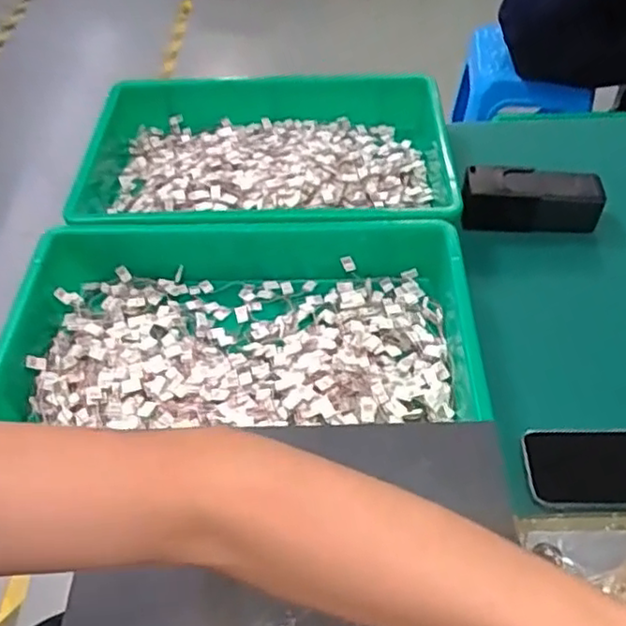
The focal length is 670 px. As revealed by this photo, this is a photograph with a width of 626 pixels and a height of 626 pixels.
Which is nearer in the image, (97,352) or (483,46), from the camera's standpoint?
(97,352)

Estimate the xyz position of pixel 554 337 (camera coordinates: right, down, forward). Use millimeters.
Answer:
(249, 26, 687)

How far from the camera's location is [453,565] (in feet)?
0.918

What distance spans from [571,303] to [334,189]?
0.303m

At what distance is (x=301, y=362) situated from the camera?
65.1 cm

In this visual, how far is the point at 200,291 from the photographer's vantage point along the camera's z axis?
73.9 centimetres

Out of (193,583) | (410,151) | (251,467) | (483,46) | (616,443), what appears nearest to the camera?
(251,467)

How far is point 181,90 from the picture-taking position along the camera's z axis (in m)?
0.870

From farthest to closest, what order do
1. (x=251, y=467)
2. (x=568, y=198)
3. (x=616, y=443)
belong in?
(x=568, y=198), (x=616, y=443), (x=251, y=467)

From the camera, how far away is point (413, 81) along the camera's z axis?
0.891 metres

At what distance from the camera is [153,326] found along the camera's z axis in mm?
704

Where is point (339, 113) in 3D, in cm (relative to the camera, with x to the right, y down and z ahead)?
(3.7, -27.4, 91.6)

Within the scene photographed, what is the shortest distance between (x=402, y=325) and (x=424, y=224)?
113 millimetres

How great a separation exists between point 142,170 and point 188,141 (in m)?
0.082

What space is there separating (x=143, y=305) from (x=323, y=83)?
1.225 feet

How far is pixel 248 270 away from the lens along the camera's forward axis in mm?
740

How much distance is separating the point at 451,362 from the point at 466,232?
220mm

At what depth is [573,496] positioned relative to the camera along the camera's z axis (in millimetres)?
569

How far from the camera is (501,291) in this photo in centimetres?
73.7

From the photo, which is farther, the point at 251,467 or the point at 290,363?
the point at 290,363

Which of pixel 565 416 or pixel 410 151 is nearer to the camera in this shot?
pixel 565 416

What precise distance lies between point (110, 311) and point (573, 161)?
0.633 m

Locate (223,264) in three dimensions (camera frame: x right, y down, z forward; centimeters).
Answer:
(-9.9, -5.3, 73.5)
